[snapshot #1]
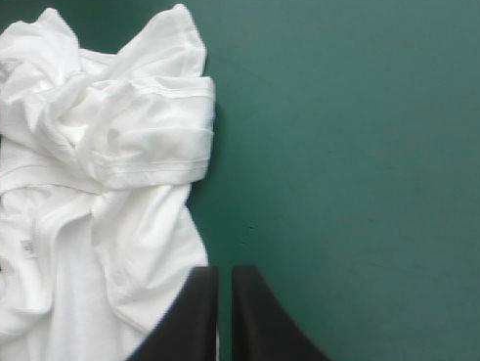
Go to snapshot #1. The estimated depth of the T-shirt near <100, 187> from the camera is 16in.
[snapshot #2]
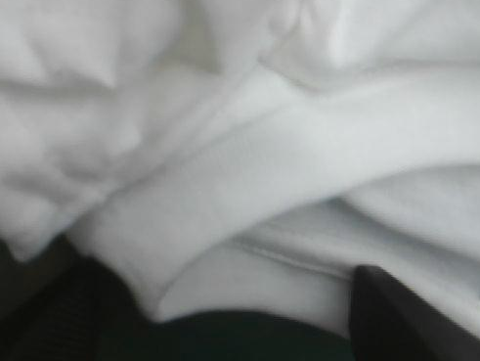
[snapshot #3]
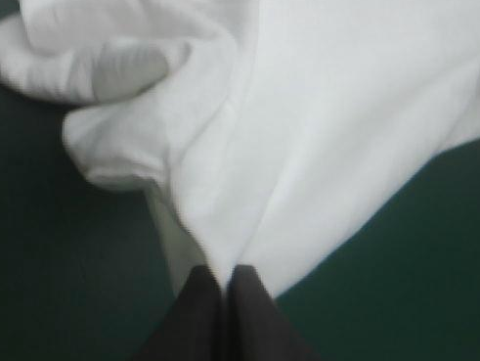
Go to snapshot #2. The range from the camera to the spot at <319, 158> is 4in.
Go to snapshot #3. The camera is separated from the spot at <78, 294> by 10in.
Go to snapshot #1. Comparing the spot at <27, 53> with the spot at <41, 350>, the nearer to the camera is the spot at <41, 350>.
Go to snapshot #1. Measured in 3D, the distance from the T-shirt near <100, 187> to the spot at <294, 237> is 7in.
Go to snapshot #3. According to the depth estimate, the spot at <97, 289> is 10in from the camera.
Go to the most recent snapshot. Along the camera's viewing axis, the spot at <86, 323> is 10in out.
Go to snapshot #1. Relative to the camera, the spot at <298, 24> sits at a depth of 18in.
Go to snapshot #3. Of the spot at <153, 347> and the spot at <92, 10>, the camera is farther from the spot at <92, 10>.
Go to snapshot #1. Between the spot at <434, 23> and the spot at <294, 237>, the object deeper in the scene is the spot at <434, 23>.
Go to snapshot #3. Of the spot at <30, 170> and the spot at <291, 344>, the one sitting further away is the spot at <30, 170>.
